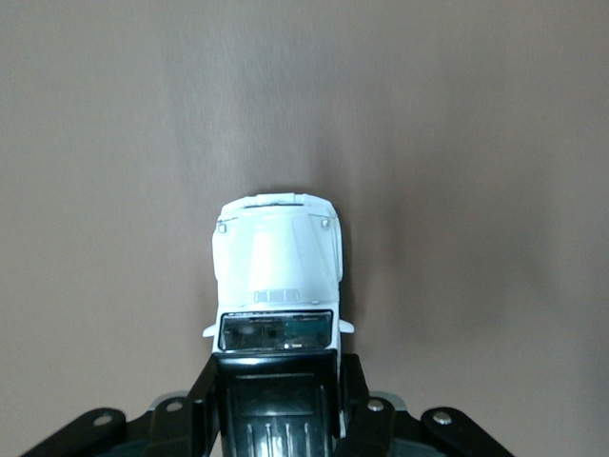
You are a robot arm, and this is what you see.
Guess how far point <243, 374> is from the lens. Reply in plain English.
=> It's roughly 12.7 centimeters from the lens.
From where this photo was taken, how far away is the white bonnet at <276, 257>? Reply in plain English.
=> Looks like 14.0 centimeters.
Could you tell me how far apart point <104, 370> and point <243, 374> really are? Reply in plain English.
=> The distance is about 9.8 centimeters.
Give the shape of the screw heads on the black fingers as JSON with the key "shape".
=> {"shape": "round"}
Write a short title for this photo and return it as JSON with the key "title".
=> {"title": "White Toy Car Seen from Above"}
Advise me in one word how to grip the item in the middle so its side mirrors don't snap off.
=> Gently
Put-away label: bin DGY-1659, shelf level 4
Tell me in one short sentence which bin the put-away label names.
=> The label names bin DGY-1659.
